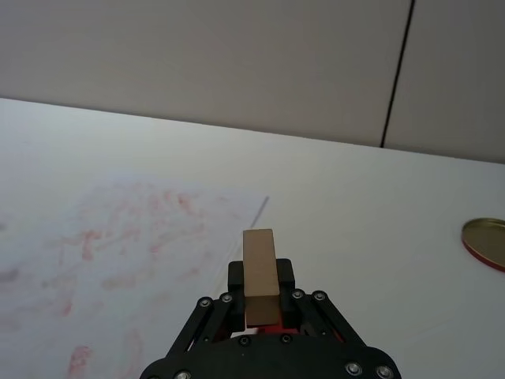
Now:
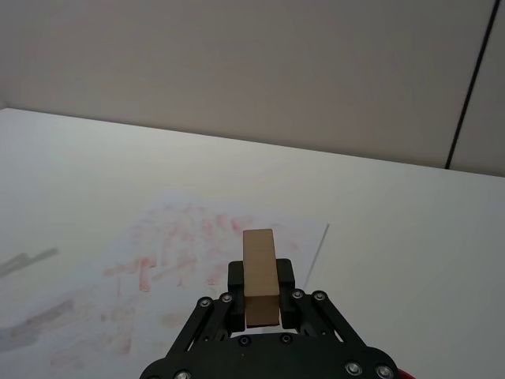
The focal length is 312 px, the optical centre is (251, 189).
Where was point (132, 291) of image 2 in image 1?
[76, 261]
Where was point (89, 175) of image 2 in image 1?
[37, 157]
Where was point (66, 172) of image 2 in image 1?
[12, 154]
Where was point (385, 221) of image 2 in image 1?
[320, 193]
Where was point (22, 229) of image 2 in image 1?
out of view
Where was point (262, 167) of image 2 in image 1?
[211, 148]
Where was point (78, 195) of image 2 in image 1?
[24, 176]
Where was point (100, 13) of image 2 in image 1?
out of view
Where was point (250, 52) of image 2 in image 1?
[199, 36]
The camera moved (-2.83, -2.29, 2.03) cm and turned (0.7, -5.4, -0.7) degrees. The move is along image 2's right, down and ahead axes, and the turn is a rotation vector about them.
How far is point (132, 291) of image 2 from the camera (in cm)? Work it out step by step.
Same point in image 1: (76, 261)
Lens distortion: small
Corrected for the turn = (76, 261) rotated by (-0.7, 5.4, 0.7) degrees = (112, 260)
Shift in y = 260 - 291 = -31 px
Pixels from centre = 260 - 189 = 71 px
Depth = (focal length · move down - pixels from centre · move ahead) / shift = (312 · (-2.29) - 71 · 2.03) / (-31) = (-714.48 - 144.13) / (-31) = -858.61 / (-31) = 27.7 cm
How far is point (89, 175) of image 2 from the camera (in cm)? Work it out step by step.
Same point in image 1: (37, 157)
Lens distortion: small
Corrected for the turn = (37, 157) rotated by (-0.7, 5.4, 0.7) degrees = (78, 160)
Shift in y = 160 - 175 = -15 px
Pixels from centre = 160 - 189 = -29 px
Depth = (focal length · move down - pixels from centre · move ahead) / shift = (312 · (-2.29) - (-29) · 2.03) / (-15) = (-714.48 - (-58.87)) / (-15) = -655.61 / (-15) = 43.7 cm
